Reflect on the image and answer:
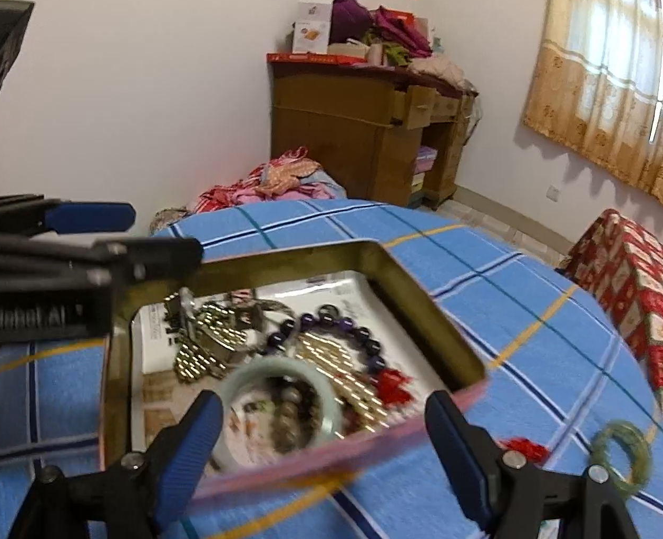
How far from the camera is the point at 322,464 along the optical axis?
119 millimetres

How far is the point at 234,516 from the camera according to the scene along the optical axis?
0.119 m

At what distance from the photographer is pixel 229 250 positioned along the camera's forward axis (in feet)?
0.952

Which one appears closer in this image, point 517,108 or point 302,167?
point 302,167

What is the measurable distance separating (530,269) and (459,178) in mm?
2001

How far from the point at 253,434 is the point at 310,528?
6.2cm

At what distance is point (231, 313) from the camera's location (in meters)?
0.219

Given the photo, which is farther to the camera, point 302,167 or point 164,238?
point 302,167

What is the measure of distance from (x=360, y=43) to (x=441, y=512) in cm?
150.3

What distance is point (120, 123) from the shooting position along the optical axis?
806 mm

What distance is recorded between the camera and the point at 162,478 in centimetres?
5.9

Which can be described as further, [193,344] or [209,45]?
[209,45]

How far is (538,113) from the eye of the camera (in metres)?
1.481

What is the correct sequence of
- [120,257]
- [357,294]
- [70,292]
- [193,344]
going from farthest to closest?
[357,294], [193,344], [120,257], [70,292]

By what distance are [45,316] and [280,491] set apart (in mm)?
126

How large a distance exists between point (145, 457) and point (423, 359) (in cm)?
18.3

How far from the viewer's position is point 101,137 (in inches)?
30.51

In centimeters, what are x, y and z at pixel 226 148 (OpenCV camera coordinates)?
(-42.6, -51.0, 122.9)

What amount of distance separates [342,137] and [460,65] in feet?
4.127

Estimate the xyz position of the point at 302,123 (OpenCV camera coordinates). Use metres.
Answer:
(-0.114, -0.614, 1.254)

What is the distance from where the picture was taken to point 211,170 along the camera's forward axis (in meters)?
1.218

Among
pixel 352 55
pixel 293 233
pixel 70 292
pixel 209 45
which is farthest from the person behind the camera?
pixel 352 55

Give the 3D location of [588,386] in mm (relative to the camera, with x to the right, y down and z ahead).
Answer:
(214, 87, 191)
